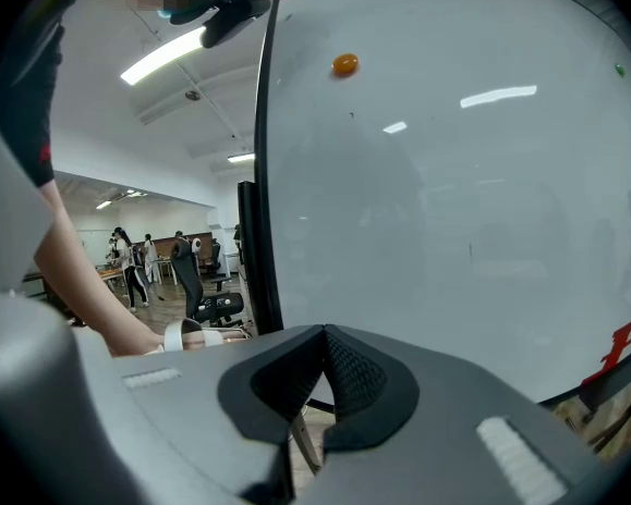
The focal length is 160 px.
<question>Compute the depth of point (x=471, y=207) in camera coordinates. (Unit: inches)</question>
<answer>roughly 3.8 inches</answer>
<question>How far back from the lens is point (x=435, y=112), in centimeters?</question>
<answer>roughly 9.3 centimeters</answer>
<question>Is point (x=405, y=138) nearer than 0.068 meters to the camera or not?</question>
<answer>no</answer>
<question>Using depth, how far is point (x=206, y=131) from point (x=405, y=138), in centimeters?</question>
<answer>roughly 434.7 centimeters</answer>
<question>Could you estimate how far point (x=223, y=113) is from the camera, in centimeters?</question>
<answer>roughly 225.1 centimeters</answer>
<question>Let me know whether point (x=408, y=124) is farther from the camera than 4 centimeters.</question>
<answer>yes</answer>
